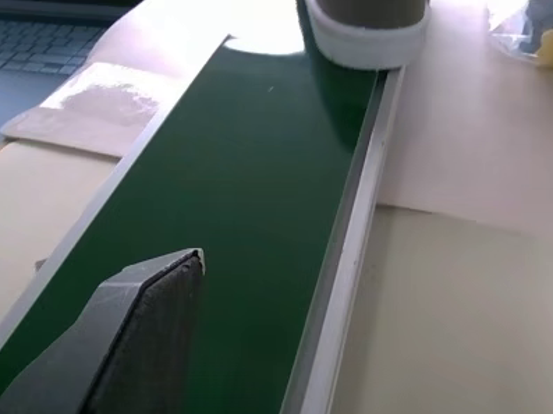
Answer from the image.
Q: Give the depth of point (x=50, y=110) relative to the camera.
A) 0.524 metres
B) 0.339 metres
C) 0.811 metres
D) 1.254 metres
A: B) 0.339 metres
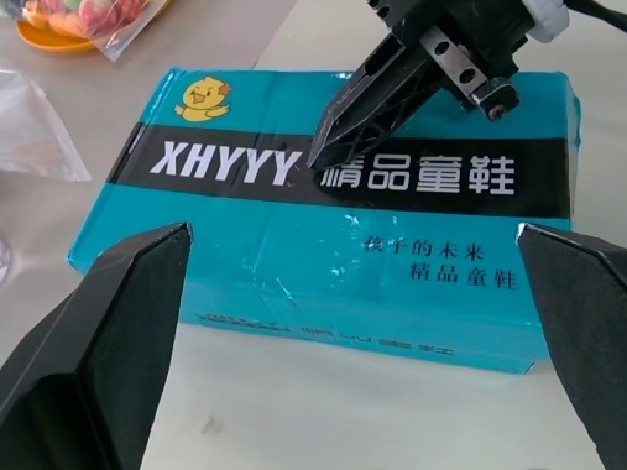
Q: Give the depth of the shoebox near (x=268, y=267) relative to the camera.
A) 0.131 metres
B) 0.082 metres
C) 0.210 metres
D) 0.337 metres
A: C) 0.210 metres
